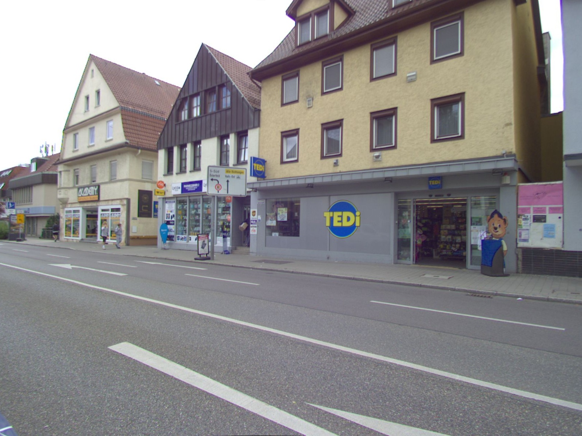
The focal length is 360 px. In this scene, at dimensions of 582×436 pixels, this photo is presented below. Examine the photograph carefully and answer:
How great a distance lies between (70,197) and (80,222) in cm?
318

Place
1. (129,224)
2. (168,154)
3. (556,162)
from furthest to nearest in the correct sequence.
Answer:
(129,224)
(168,154)
(556,162)

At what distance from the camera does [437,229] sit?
19263mm

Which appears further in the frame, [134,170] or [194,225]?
[134,170]

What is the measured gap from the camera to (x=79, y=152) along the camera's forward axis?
30545 millimetres

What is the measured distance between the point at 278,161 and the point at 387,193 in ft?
18.2

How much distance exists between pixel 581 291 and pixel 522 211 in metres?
3.20

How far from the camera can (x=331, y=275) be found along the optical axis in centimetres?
1129

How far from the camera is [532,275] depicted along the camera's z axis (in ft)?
35.7

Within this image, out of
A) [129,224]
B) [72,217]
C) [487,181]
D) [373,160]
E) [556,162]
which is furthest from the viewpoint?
[72,217]

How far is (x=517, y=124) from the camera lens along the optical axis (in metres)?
11.8

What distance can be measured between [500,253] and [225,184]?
10303 mm

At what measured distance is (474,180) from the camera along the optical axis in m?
12.0

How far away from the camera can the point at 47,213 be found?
43990mm

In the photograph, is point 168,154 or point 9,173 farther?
point 9,173

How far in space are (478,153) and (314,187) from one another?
6.15 m

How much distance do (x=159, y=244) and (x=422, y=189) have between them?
16487mm

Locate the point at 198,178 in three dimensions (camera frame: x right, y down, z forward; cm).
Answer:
(-533, -223, 2047)

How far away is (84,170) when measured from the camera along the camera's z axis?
2977 cm

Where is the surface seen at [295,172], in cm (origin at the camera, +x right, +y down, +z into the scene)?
(17, -201, 1645)

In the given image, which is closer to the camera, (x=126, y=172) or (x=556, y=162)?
(x=556, y=162)

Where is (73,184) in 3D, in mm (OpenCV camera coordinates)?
(-19575, -2978, 31208)

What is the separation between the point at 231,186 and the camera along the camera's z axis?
51.5ft
